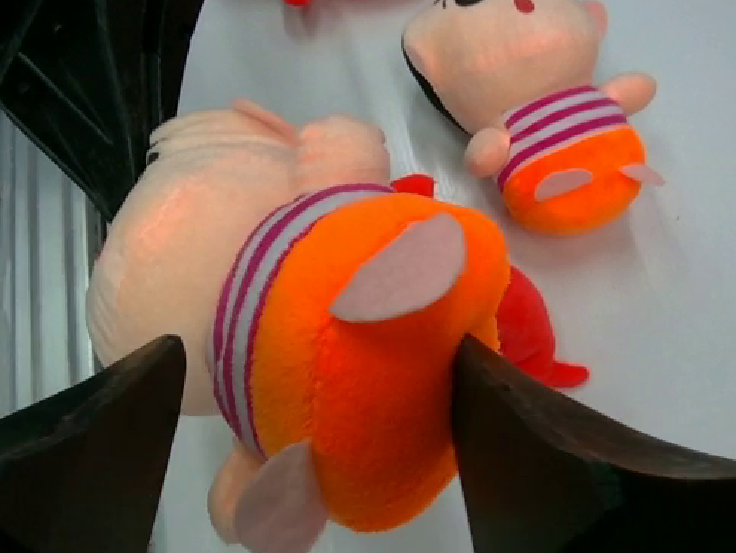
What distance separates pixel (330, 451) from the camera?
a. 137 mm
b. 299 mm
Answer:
a
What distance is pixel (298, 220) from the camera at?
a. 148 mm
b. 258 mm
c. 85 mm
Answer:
a
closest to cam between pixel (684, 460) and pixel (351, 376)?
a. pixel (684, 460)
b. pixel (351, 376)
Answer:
a
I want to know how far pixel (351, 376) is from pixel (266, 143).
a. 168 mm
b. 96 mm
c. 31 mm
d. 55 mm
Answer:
b
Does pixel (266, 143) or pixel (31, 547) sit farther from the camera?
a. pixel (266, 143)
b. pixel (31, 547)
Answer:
a
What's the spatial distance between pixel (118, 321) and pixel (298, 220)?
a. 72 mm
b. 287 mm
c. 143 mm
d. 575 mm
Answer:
a
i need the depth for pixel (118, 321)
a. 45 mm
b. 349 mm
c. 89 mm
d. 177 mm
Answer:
d
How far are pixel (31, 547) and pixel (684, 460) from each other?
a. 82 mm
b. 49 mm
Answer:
a
